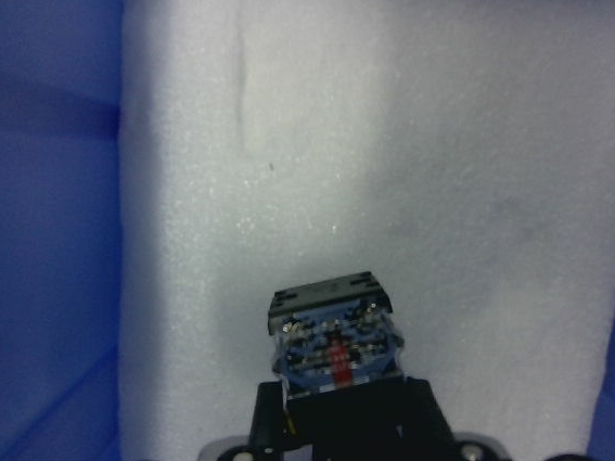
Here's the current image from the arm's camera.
Check: the spot at pixel (334, 448) nearer than 200 millimeters to camera?
Yes.
i need the depth for the spot at pixel (459, 99)
Measure in mm. A rough figure will do.
~158 millimeters.
How far away from the viewer does the spot at pixel (344, 154) sit (mm)? A rough figure will do.
~160 millimeters.
Determine whether the spot at pixel (107, 165) is positioned at a distance of less than 100 millimeters from the camera.
No.
Could you estimate how far the spot at pixel (162, 14) is from the camera (mm)? A rough figure will do.
~156 millimeters.
From the camera, how far is the spot at pixel (482, 130) (mm)? A rough figure will do.
~159 millimeters.
Where along the depth axis is the spot at pixel (555, 279), counting from the camera (mm)? A rough figure will do.
~165 millimeters.
